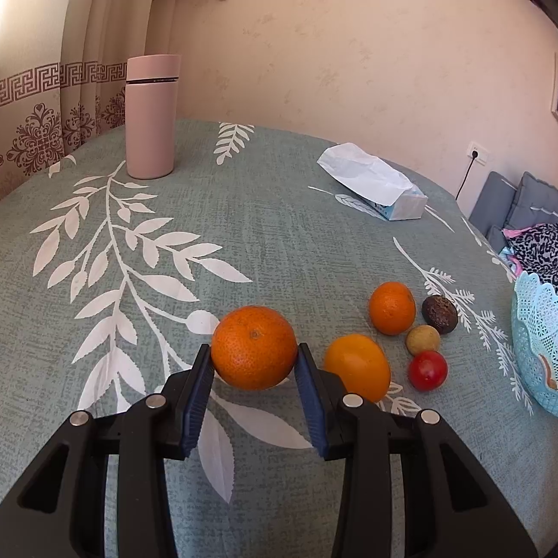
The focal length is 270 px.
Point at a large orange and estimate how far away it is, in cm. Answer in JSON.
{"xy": [253, 347], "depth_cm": 10.3}
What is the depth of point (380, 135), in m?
0.911
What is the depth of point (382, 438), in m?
0.057
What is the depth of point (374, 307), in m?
0.173
